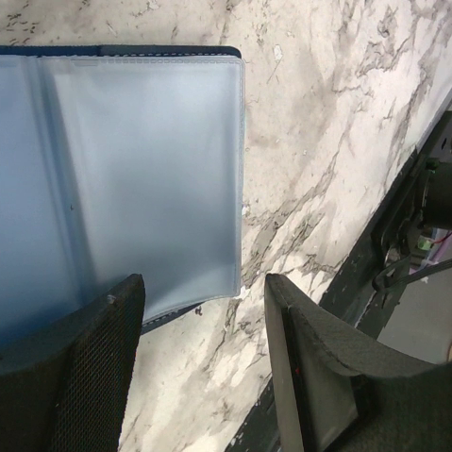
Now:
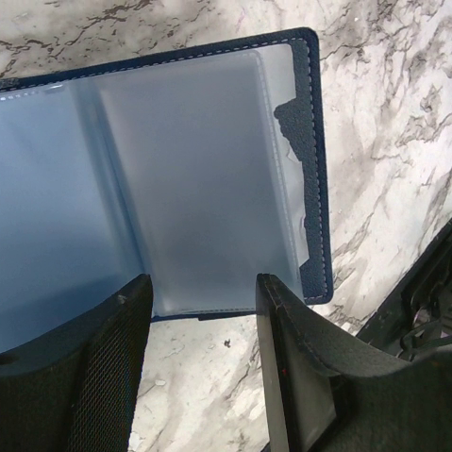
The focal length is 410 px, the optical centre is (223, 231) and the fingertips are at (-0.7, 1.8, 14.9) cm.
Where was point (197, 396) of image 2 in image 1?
[172, 373]
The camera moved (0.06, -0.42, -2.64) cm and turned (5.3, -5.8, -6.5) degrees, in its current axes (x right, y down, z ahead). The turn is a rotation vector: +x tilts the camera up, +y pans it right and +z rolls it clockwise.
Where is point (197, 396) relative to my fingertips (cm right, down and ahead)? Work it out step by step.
Same point in image 1: (172, 373)
Lens distortion: small
With the camera's turn undone = (172, 373) rotated by (-5.3, 5.8, 6.5) degrees = (194, 411)
Shift in y = 411 − 396 = 15 px
Pixels from centre = 411 − 231 = 180 px
Depth = (focal length × move down − pixels from centre × move ahead) / shift = (410 × (-0.42) − 180 × (-2.64)) / 15 = (-172.2 − (-475.2)) / 15 = 303 / 15 = 20.2 cm
Right of the camera = (x − centre x) × depth / focal length = (197 − 223) × 20.2 / 410 = -1.3 cm
Down from the camera = (y − centre y) × depth / focal length = (396 − 231) × 20.2 / 410 = 8.1 cm
Offset = (right, down, depth) − fingertips = (-1.3, 8.1, 20.2) − (-0.7, 1.8, 14.9) = (-0.6, 6.3, 5.3) cm
Between the fingers? no
